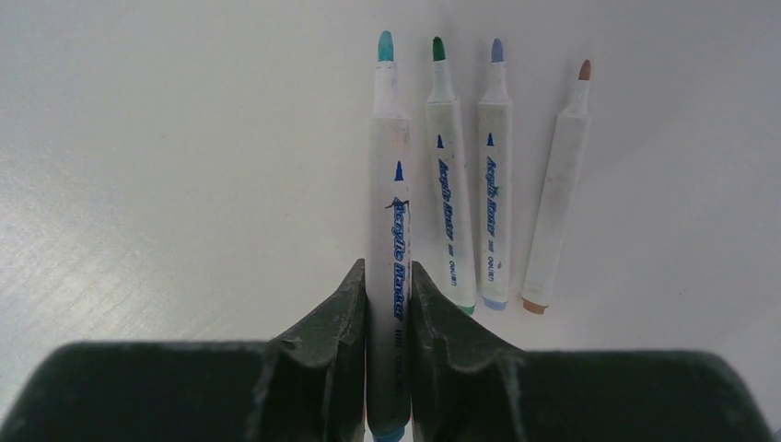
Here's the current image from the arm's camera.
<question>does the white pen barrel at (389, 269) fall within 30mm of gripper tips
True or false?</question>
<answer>false</answer>
